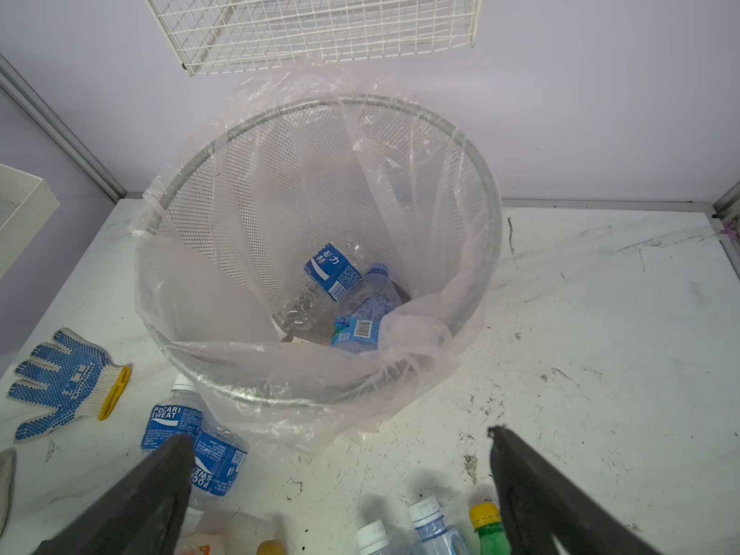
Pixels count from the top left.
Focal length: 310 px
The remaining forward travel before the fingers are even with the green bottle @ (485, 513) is 116 mm.
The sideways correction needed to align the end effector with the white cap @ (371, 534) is 37 mm right.
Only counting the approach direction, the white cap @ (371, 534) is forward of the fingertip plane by 107 mm.
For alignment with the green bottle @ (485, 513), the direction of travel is right.
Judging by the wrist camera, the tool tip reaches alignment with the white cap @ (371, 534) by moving down.
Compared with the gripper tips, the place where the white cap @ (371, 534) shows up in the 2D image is lower.
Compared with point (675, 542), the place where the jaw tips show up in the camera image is higher.
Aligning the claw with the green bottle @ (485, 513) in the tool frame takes 154 mm right and 265 mm down.
